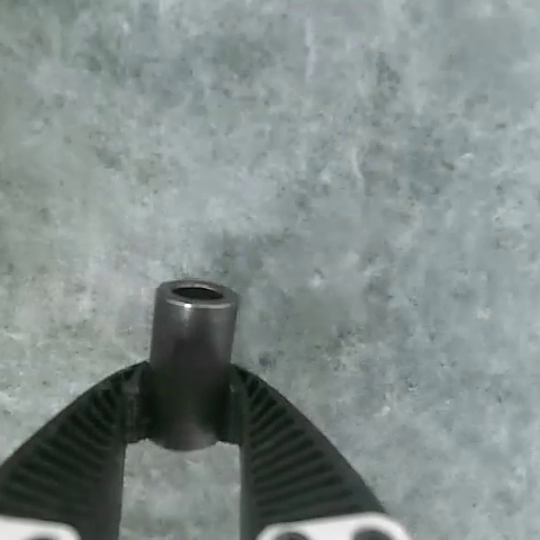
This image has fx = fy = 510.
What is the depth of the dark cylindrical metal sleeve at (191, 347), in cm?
11.6
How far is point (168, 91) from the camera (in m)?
0.13
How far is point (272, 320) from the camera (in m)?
0.14
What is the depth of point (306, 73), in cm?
13.0
